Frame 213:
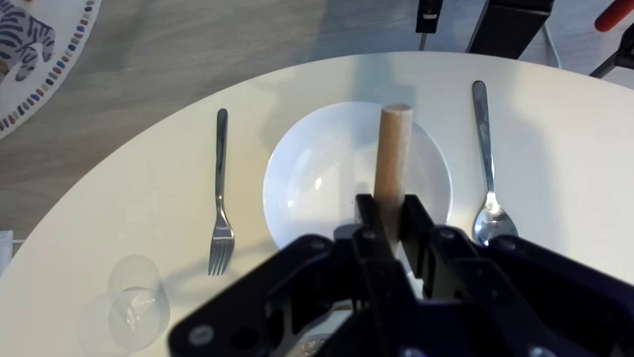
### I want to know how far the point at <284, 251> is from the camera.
approximately 0.117 m

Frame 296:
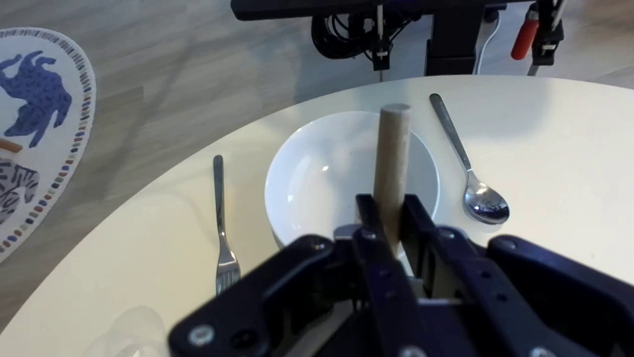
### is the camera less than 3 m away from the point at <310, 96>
yep

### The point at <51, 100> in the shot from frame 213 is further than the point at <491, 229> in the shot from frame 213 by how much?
approximately 1.049 m

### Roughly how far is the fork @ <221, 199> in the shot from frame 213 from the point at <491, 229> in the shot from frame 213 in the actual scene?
approximately 0.289 m

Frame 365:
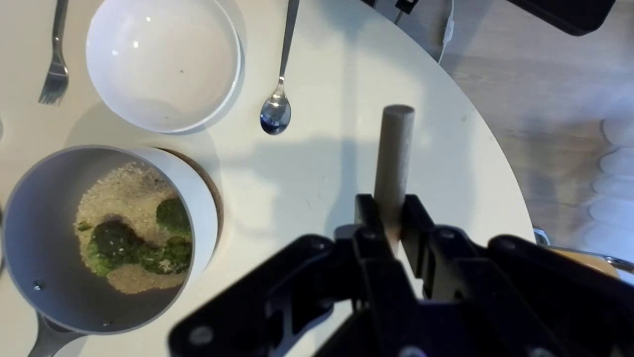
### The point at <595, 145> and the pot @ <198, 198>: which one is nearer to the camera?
the pot @ <198, 198>

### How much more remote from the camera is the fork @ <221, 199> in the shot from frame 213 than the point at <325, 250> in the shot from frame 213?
approximately 0.304 m

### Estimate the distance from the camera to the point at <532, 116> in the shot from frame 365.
approximately 1.230 m

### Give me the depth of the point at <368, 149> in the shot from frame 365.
approximately 0.484 m

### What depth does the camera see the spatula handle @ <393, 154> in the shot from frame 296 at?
approximately 0.152 m

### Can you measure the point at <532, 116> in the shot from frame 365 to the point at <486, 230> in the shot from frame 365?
approximately 0.926 m

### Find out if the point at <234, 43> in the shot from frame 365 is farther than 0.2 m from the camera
yep

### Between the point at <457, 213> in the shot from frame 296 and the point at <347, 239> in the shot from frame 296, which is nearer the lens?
the point at <347, 239> in the shot from frame 296

